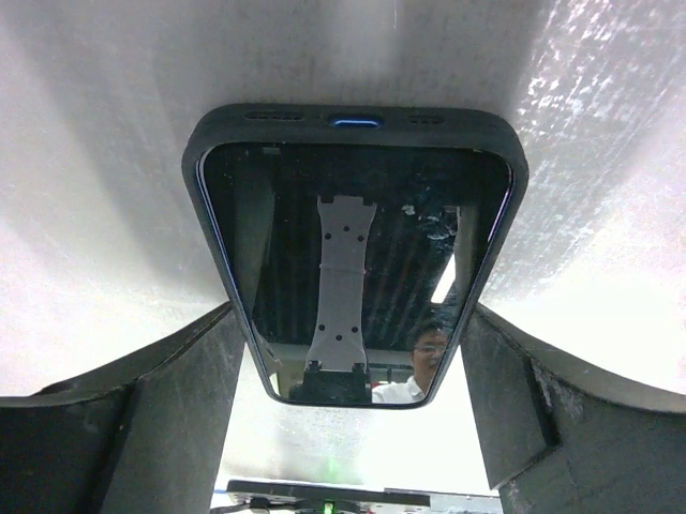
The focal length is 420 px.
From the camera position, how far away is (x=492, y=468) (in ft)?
0.367

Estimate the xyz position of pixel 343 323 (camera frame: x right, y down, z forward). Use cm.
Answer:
(-0.2, 2.1, 13.2)

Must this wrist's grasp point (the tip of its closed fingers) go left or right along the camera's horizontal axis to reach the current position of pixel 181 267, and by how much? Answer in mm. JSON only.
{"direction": "left", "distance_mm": 55}

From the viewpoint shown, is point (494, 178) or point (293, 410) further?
point (293, 410)

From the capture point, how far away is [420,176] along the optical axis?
0.290 feet

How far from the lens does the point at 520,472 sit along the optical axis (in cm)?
9.2

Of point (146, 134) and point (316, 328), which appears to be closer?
point (146, 134)

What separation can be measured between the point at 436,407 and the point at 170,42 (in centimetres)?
20.5

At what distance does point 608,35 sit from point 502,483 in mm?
101

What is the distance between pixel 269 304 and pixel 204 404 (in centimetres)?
3.4

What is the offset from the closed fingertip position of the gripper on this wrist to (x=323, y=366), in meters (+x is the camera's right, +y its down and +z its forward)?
(-0.010, 0.021, 0.004)

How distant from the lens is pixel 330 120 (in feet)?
0.273

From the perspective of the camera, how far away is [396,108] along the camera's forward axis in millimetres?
85

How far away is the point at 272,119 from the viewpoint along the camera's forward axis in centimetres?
8.3

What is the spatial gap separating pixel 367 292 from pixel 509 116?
0.059 m

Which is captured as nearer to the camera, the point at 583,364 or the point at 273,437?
the point at 583,364

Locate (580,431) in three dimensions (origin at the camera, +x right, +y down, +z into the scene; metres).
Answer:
(0.038, 0.028, 0.068)

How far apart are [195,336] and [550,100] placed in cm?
9.8

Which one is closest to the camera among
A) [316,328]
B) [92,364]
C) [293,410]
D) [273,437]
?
[316,328]

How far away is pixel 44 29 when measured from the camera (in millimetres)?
78

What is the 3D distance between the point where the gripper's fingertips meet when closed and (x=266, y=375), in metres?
0.044

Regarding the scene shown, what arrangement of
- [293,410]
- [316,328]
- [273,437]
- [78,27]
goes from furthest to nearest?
[273,437] > [293,410] > [316,328] > [78,27]

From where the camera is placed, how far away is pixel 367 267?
0.365 feet

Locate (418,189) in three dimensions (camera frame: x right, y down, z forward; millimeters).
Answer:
(15, -15, 91)

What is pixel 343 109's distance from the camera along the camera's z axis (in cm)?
8.5

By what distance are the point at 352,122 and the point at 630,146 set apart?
62mm

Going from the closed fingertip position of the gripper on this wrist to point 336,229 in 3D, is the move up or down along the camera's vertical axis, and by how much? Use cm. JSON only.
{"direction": "up", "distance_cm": 2.6}
